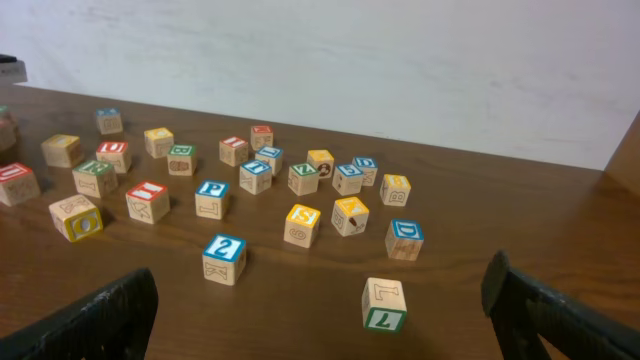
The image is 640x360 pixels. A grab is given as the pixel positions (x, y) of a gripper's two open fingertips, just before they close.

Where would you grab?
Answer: [[349, 309], [408, 314]]

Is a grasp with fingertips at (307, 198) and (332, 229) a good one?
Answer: No

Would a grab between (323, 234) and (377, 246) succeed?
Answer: No

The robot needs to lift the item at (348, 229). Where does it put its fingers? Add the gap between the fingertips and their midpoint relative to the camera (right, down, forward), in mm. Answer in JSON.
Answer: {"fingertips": [[322, 217], [373, 229]], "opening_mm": 61, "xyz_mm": [36, 52, 376]}

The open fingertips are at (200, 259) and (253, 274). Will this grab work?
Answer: Yes

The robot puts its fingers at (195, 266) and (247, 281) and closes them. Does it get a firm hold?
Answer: Yes

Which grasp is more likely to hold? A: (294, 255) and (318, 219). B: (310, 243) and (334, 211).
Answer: A

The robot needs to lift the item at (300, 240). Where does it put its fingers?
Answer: [[279, 227], [324, 241]]

